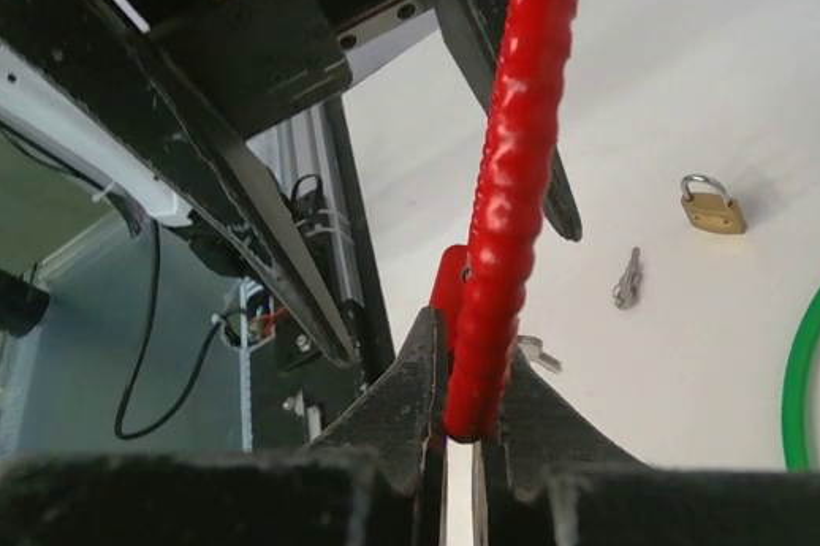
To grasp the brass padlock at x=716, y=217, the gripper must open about 35 mm.
